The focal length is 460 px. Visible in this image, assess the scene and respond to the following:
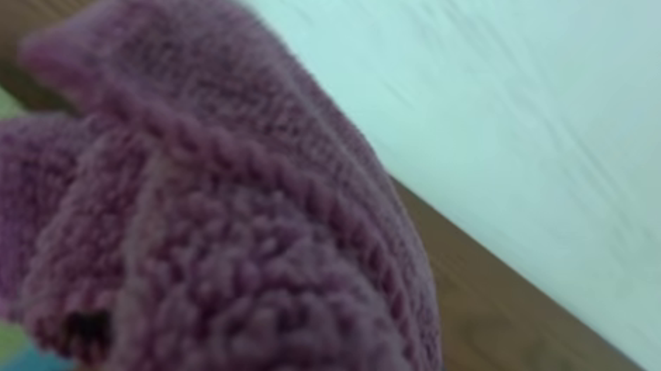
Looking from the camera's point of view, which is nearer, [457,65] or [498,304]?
[457,65]

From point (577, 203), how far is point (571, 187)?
0.086ft

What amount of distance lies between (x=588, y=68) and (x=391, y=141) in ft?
0.587

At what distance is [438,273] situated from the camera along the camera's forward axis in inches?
17.76

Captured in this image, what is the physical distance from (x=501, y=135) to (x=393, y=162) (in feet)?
0.353

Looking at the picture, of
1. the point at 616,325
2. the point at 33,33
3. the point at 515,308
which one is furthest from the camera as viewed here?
the point at 616,325

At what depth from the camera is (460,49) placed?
354 mm

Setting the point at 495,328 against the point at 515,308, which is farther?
the point at 515,308

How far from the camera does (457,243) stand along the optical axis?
486 millimetres

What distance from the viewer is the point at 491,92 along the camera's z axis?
37.5 cm

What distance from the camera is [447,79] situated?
14.76 inches

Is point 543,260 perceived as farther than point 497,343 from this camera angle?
Yes

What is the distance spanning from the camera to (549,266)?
0.550 meters

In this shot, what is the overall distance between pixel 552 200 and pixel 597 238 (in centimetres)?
9.4

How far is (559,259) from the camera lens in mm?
535

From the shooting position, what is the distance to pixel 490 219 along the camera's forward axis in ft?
1.627

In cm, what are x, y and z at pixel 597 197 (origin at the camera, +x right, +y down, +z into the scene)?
(27.2, 1.2, 43.9)

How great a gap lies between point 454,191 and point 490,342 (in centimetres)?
16.9

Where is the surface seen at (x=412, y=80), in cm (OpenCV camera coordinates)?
(7.0, -8.8, 38.2)

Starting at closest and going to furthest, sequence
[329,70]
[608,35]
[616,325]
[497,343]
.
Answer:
1. [608,35]
2. [329,70]
3. [497,343]
4. [616,325]

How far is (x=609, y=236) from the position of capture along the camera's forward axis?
0.483 metres

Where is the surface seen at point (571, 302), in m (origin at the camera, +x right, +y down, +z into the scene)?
(0.344, 0.168, 0.614)

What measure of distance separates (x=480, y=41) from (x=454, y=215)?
0.214 meters
